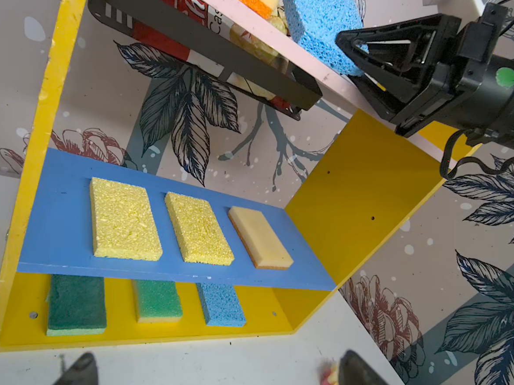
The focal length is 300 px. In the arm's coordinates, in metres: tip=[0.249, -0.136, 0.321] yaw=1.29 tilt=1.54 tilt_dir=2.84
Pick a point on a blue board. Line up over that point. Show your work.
Blue board: pixel (59, 235)
Going straight down, the gripper lands: below the picture
Gap right in the picture ≈ -0.102 m
Gap up in the picture ≈ 0.199 m
Picture right, in the arm's axes = (cos(yaw), sin(yaw)) = (cos(1.29), sin(1.29)) = (0.277, 0.961)
Picture up, in the arm's axes = (-sin(yaw), cos(yaw)) = (-0.961, 0.277)
Move = gap right · picture right + gap up · picture up = -0.102 · (0.277, 0.961) + 0.199 · (-0.961, 0.277) = (-0.219, -0.043) m
Target = tip + move = (0.249, -0.136) + (-0.219, -0.043) = (0.030, -0.179) m
Distance to move = √((-0.219)² + (-0.043)²) = 0.223 m
Already lined up (within 0.02 m)? 0.223 ≥ 0.02, so no
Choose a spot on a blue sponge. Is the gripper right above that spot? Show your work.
Blue sponge: pixel (321, 11)
Going straight down, the gripper lands: below the picture
Gap right in the picture ≈ 0.038 m
Gap up in the picture ≈ 0.249 m
Picture right, in the arm's axes = (cos(yaw), sin(yaw)) = (cos(1.29), sin(1.29)) = (0.277, 0.961)
Picture up, in the arm's axes = (-sin(yaw), cos(yaw)) = (-0.961, 0.277)
Move = gap right · picture right + gap up · picture up = 0.038 · (0.277, 0.961) + 0.249 · (-0.961, 0.277) = (-0.229, 0.105) m
Target = tip + move = (0.249, -0.136) + (-0.229, 0.105) = (0.020, -0.031) m
Distance to move = √((-0.229)² + 0.105²) = 0.252 m
Lined up (within 0.02 m)? 0.252 ≥ 0.02, so no
